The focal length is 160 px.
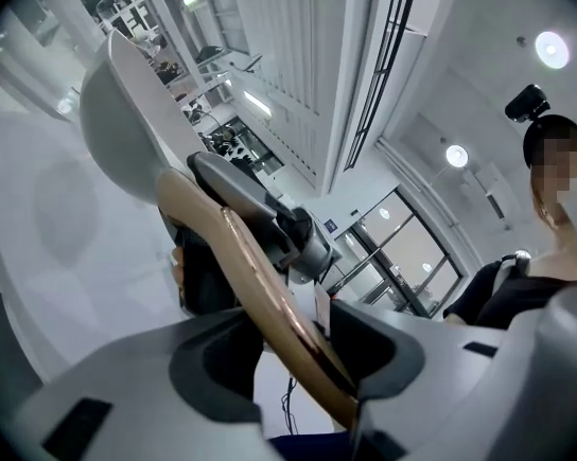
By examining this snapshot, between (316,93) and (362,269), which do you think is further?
(362,269)

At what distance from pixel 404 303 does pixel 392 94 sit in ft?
16.709

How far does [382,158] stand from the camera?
417.0 cm

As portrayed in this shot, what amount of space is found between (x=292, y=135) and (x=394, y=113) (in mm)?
2667

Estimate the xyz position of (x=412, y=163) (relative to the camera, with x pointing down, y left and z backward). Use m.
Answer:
(-1.997, -3.663, -3.814)

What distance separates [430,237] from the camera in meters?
3.782

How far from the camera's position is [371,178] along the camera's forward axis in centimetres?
407.4

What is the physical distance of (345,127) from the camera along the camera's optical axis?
2.054 metres

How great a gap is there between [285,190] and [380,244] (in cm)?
292.7

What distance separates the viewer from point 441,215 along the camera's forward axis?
3430 mm

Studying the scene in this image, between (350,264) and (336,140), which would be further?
(350,264)

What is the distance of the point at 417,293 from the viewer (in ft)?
11.422

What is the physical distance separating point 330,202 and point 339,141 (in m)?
1.882

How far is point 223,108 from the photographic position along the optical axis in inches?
195.49

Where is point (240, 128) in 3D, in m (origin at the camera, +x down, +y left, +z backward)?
(-3.602, 1.743, -5.026)

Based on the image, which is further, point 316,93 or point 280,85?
point 280,85

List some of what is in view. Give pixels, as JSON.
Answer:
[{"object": "pan", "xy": [127, 105]}, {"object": "handle", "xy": [275, 306]}]

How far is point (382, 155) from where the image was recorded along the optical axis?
419.1cm
